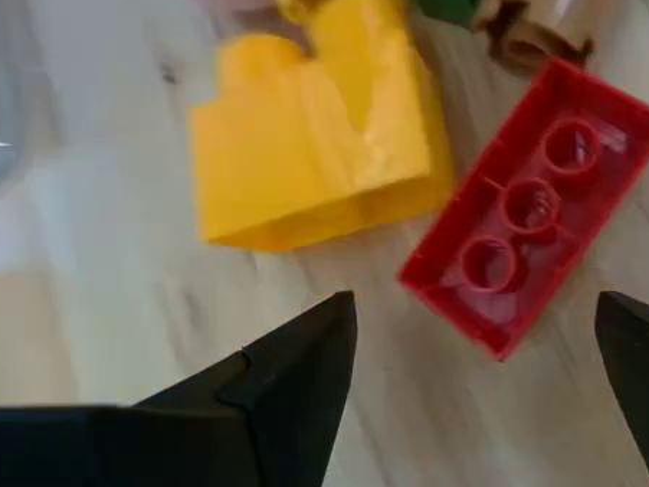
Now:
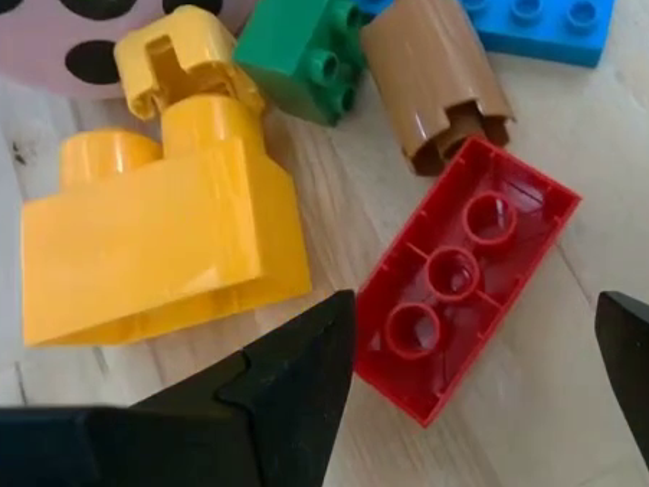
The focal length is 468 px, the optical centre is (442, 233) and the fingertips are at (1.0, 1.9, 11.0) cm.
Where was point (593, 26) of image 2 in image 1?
out of view
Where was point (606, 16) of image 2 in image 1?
out of view
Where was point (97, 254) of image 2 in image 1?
[258, 154]
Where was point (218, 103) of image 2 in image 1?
out of view
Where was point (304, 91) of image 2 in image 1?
out of view
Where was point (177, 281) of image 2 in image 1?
[333, 181]
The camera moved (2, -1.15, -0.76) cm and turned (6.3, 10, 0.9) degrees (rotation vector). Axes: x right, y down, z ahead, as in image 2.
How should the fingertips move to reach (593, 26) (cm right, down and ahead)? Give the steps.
Same point in image 1: out of view, so can't triangulate
Estimated depth ≈ 13.2 cm
Right of the camera = (x - centre x) × depth / focal length = (593 - 442) × 13.2 / 468 = 4.3 cm
Down from the camera = (y - centre y) × depth / focal length = (26 - 233) × 13.2 / 468 = -5.8 cm
From the fingertips = (right, down, depth) - fingertips = (4.3, -5.8, 13.2) - (1.0, 1.9, 11.0) = (3.3, -7.7, 2.2) cm
Would closing now pinch that exact spot? no
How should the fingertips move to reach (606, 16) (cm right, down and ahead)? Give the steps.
Same point in image 1: out of view, so can't triangulate
Estimated depth ≈ 13.5 cm
Right of the camera = (x - centre x) × depth / focal length = (606 - 442) × 13.5 / 468 = 4.7 cm
Down from the camera = (y - centre y) × depth / focal length = (16 - 233) × 13.5 / 468 = -6.3 cm
From the fingertips = (right, down, depth) - fingertips = (4.7, -6.3, 13.5) - (1.0, 1.9, 11.0) = (3.7, -8.2, 2.5) cm
Would closing now pinch that exact spot? no
